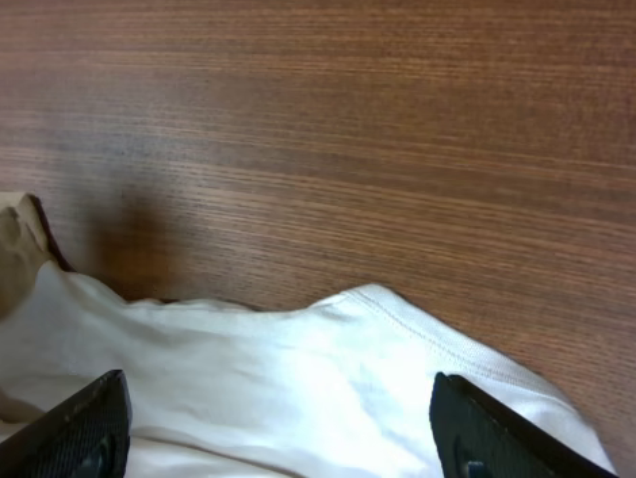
The along-axis distance from the fingertips to the garment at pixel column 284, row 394 works out to 0.086 m.
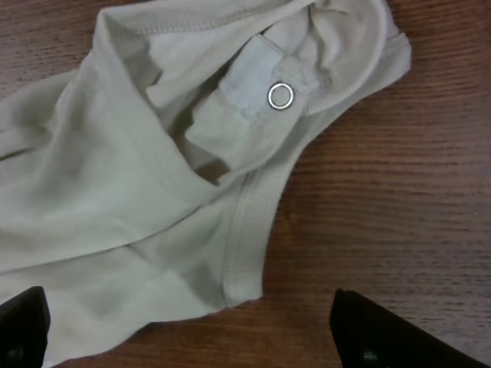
The along-axis distance from the fingertips to the garment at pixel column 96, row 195 works out to 0.062 m.
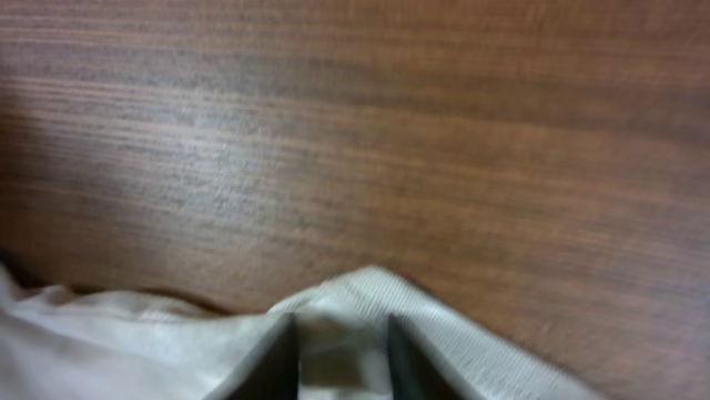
The along-axis distance from the fingertips to the cloth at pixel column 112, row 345 works out to 0.018 m.
